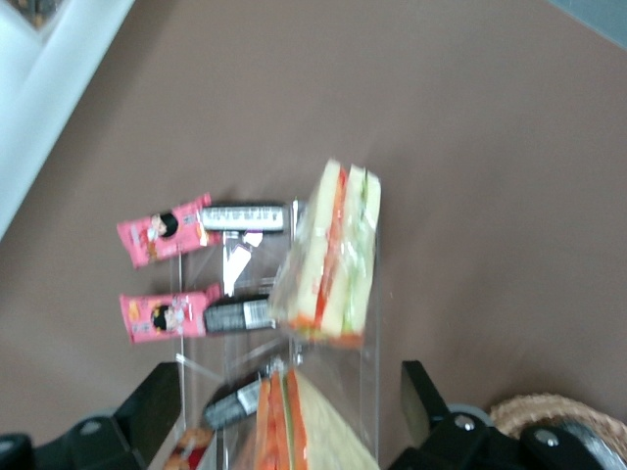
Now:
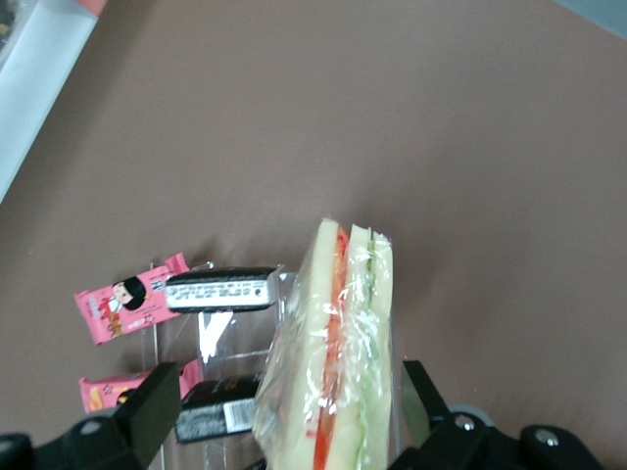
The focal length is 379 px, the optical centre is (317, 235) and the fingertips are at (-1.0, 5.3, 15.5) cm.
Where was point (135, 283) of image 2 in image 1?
[169, 217]
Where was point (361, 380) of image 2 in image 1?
[351, 265]
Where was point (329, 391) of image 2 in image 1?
[328, 268]
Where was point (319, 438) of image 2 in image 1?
[320, 295]
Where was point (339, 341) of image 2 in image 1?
[337, 239]
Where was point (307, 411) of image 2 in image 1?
[313, 277]
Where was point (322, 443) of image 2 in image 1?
[322, 298]
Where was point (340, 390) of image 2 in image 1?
[336, 269]
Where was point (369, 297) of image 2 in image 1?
[361, 214]
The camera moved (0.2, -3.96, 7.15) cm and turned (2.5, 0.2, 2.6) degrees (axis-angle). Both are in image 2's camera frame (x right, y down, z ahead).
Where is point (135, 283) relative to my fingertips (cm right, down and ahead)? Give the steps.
In image 1: (169, 217)
Lens distortion: small
Corrected for the turn = (169, 217) rotated by (-2.5, -0.2, -2.6) degrees = (167, 240)
Parallax in y = 240 - 283 = -43 px
Pixels from centre = 240 - 235 = 5 px
Depth = (focal length · move down - pixels from centre · move ahead) / parallax = (379 · (-3.96) - 5 · 7.15) / (-43) = (-1500.84 - 35.75) / (-43) = -1536.59 / (-43) = 35.7 cm
Right of the camera ≈ -17.4 cm
Down from the camera ≈ 4.6 cm
Offset = (right, down, depth) - fingertips = (-17.4, 4.6, 35.7) - (-1.0, 5.3, 15.5) = (-16.4, -0.7, 20.2) cm
Would the fingertips close on that exact spot? no
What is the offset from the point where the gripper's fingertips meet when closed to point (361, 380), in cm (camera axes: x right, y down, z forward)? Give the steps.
In image 1: (351, 265)
Lens distortion: small
Corrected for the turn = (351, 265) rotated by (-2.5, -0.2, -2.6) degrees = (352, 280)
Parallax in y = 280 - 380 = -100 px
Pixels from centre = 280 - 235 = 45 px
Depth = (focal length · move down - pixels from centre · move ahead) / parallax = (379 · (-3.96) - 45 · 7.15) / (-100) = (-1500.84 - 321.75) / (-100) = -1822.59 / (-100) = 18.2 cm
Right of the camera = (x - centre x) · depth / focal length = (361 - 317) · 18.2 / 379 = 2.1 cm
Down from the camera = (y - centre y) · depth / focal length = (380 - 235) · 18.2 / 379 = 7.0 cm
Offset = (right, down, depth) - fingertips = (2.1, 7.0, 18.2) - (-1.0, 5.3, 15.5) = (3.1, 1.7, 2.7) cm
Would the fingertips close on that exact spot? no
